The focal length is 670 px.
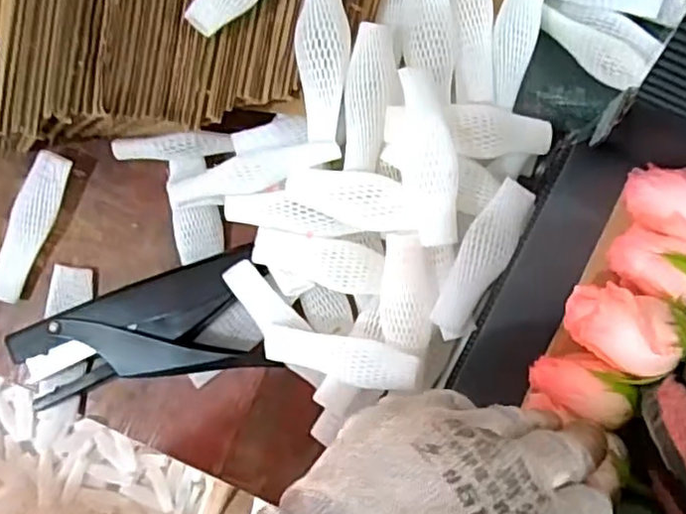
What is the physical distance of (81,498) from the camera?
1196mm

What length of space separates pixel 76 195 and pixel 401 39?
220mm

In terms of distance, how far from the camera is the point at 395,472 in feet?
0.66

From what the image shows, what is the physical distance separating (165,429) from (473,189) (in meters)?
0.24

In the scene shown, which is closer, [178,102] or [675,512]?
[675,512]

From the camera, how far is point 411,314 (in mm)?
350

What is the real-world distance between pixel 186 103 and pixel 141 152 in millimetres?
61

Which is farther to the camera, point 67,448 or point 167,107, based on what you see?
point 67,448

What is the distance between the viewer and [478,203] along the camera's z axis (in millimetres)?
358

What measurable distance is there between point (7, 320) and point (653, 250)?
37.5 centimetres

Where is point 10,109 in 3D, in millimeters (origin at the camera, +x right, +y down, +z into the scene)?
(-172, -77, 369)

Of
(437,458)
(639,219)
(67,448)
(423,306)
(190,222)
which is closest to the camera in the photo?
(437,458)

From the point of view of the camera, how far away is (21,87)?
36.6cm

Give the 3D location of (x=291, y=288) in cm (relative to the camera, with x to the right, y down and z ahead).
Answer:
(-2.9, 1.8, 38.5)

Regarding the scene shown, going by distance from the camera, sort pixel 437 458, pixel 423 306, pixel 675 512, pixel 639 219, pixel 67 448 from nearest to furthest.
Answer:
pixel 437 458
pixel 675 512
pixel 639 219
pixel 423 306
pixel 67 448

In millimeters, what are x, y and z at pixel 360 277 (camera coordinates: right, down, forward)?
(10, 11, 371)

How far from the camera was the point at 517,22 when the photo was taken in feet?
1.18

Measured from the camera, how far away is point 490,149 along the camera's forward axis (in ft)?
1.16

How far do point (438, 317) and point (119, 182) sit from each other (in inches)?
8.49

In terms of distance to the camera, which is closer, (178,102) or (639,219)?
(639,219)

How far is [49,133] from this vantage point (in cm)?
42.9

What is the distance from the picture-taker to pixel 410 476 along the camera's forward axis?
199 millimetres

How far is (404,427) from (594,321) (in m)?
0.10
